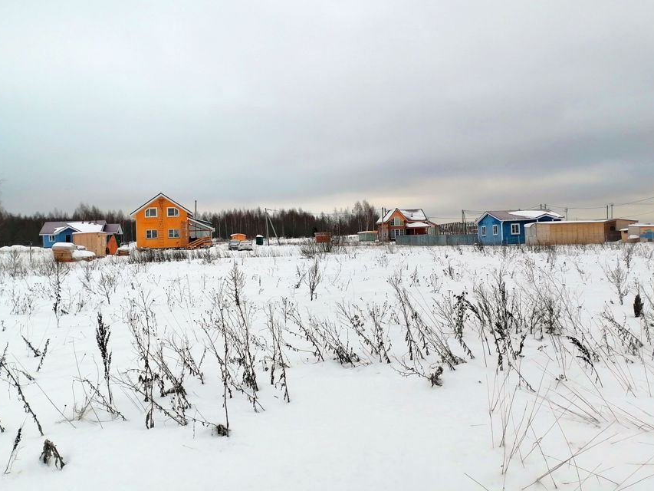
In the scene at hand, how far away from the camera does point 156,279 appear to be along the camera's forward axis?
1059 cm

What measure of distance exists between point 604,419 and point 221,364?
2637 millimetres

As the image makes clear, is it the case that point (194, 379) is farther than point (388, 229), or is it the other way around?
point (388, 229)

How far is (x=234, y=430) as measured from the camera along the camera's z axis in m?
2.28

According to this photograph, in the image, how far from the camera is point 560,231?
27.0 meters

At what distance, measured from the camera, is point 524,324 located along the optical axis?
4436 mm

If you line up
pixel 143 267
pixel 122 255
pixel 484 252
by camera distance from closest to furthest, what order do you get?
pixel 143 267 < pixel 484 252 < pixel 122 255

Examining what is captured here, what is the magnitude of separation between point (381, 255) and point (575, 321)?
13367mm

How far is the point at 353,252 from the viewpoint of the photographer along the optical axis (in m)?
20.0

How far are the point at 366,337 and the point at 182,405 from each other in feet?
6.58

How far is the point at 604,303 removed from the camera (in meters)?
5.61

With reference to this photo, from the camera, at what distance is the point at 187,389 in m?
3.04

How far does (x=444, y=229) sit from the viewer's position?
1537 inches

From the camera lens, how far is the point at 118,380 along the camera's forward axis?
3137 millimetres

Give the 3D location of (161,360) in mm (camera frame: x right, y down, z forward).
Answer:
(-1420, 989, 2984)

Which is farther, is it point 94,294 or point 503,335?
point 94,294

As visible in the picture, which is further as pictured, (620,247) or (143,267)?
(620,247)

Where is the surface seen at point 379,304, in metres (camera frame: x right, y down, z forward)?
(0.92, 1.04, 6.15)

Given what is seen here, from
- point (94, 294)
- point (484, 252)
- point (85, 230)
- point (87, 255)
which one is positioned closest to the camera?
point (94, 294)

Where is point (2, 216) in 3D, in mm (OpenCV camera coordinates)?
(-49267, -4356, 52503)

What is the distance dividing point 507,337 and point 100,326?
3623 millimetres

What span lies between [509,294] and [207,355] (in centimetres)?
501

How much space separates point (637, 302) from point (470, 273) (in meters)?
5.07
